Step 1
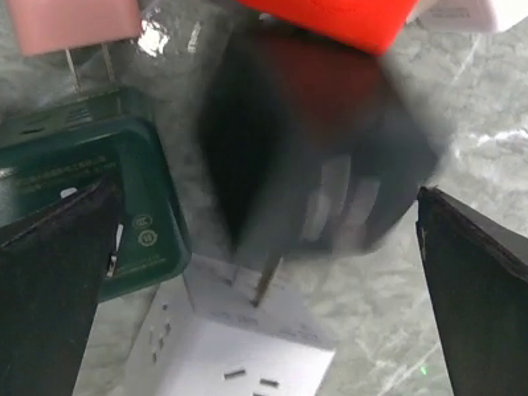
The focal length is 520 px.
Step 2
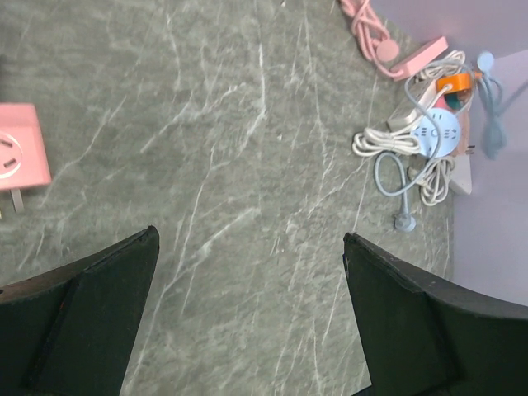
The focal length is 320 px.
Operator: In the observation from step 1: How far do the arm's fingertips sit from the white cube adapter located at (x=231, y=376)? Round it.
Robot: It measures 8cm.
